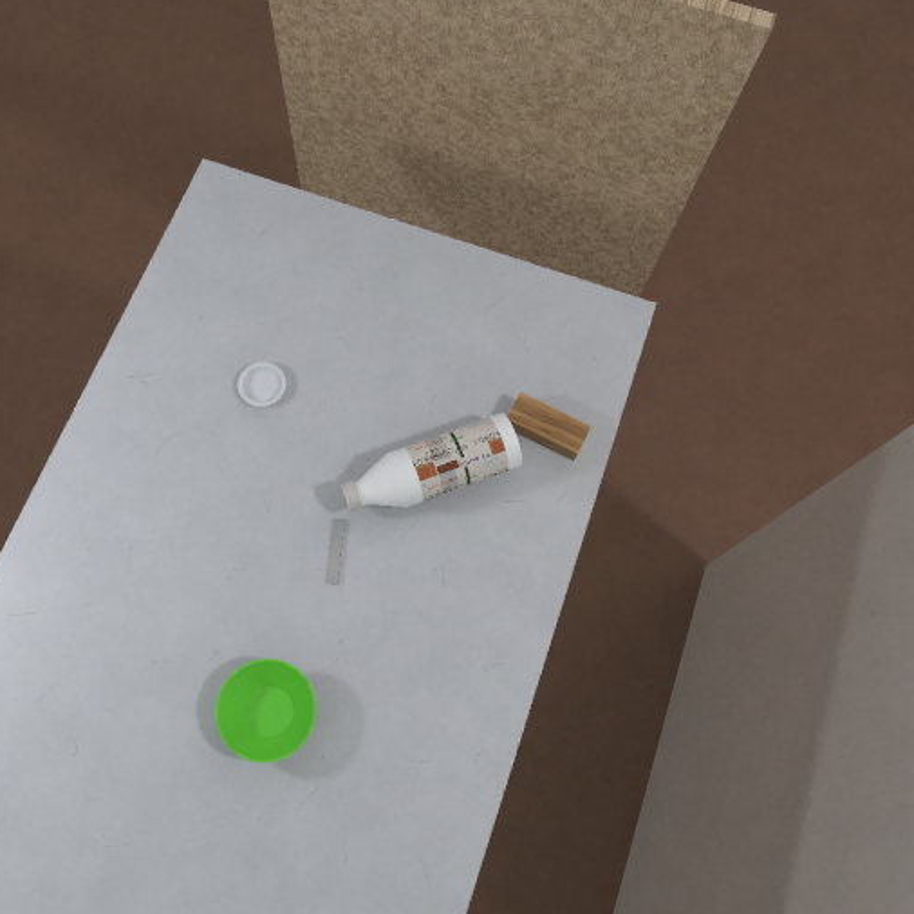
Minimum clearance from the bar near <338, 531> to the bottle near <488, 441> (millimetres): 15
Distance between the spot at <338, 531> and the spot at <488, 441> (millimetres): 179
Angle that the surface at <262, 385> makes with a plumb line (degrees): 90
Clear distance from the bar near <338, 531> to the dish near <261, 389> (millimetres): 142
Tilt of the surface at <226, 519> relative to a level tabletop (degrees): 0
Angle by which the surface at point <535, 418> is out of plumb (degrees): 89
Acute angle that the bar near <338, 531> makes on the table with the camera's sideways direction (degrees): 86
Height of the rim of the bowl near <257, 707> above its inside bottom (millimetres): 24
